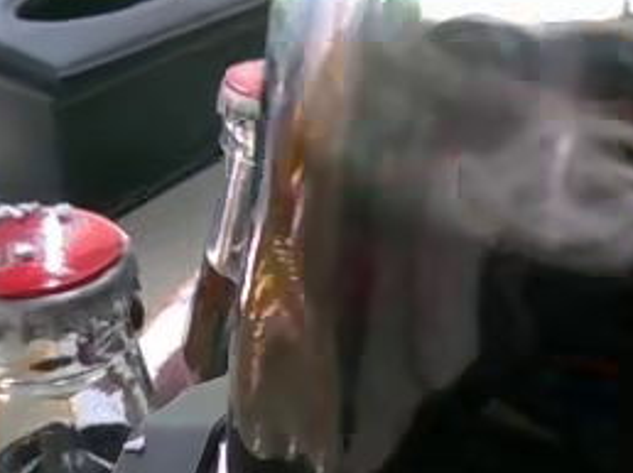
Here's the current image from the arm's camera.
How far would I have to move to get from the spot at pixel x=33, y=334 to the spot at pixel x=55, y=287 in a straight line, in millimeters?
9 mm

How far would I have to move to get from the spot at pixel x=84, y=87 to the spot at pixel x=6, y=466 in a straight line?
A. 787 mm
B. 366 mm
B

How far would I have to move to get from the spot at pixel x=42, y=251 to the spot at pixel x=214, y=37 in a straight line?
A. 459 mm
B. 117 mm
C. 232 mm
A

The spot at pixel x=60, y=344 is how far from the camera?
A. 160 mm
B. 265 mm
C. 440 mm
A

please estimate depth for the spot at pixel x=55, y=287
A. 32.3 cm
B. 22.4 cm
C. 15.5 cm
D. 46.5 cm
C

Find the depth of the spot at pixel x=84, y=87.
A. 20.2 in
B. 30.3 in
A

